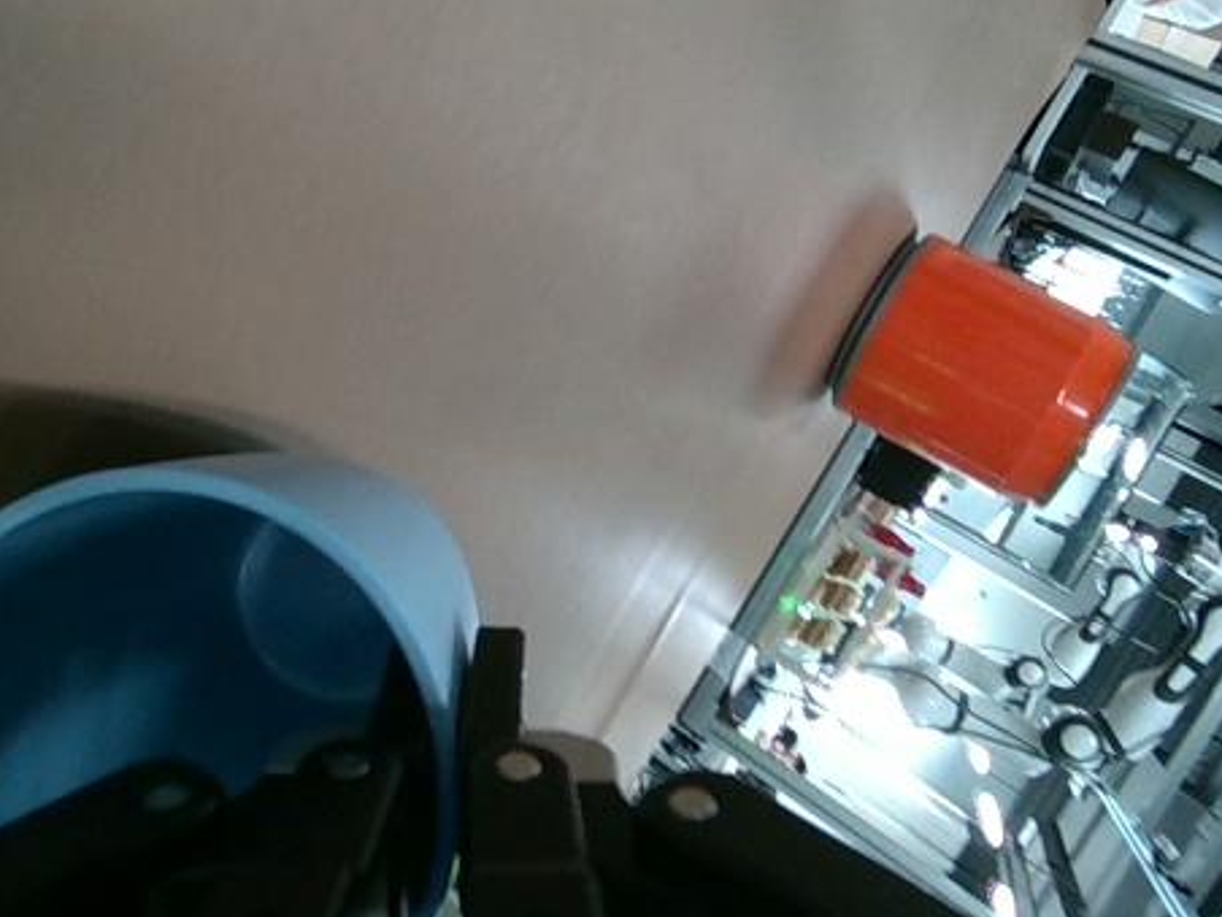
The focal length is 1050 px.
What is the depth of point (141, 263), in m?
0.164
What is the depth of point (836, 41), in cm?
42.8
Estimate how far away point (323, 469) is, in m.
0.169
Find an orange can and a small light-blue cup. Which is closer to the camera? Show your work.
Orange can: at (963, 361), depth ≈ 87.7 cm
Small light-blue cup: at (206, 615), depth ≈ 20.2 cm
Depths: 20.2 < 87.7
Closer to the camera: small light-blue cup
